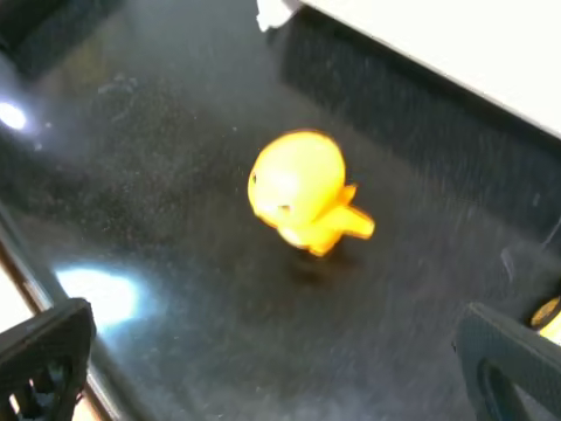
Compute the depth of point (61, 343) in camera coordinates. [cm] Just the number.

8.2

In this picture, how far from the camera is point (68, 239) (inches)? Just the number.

15.3

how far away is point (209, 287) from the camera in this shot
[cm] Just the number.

35.7

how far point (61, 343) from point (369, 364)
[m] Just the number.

0.285

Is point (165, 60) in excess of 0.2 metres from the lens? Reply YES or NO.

YES

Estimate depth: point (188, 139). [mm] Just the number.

428

